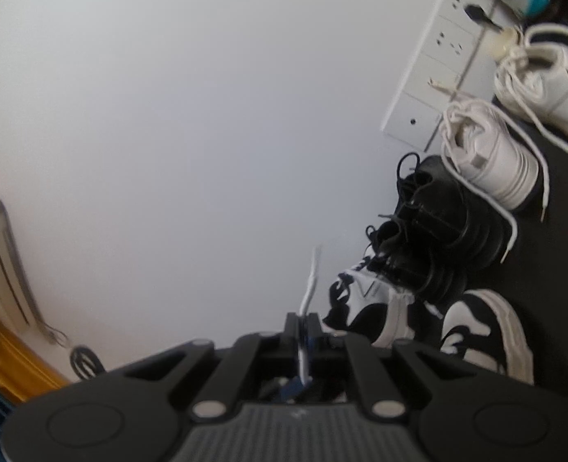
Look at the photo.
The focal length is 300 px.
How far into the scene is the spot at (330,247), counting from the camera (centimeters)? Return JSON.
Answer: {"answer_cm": 64.9}
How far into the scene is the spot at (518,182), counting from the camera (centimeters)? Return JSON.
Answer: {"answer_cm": 26.9}
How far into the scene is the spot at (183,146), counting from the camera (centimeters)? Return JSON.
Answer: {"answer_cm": 59.1}
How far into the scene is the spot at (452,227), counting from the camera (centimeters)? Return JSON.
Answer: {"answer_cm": 32.8}
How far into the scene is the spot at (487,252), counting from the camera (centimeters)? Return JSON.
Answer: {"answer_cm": 32.1}
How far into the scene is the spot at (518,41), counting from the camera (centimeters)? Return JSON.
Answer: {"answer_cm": 30.4}
